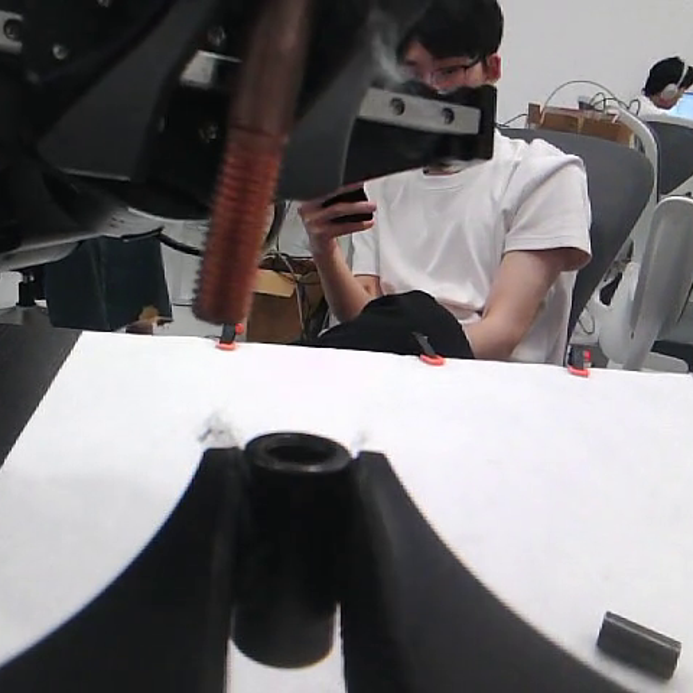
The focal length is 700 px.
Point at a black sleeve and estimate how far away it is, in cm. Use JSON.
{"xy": [638, 644], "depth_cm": 32.3}
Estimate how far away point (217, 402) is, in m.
0.535
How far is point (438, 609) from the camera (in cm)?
7.4
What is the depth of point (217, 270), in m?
0.105
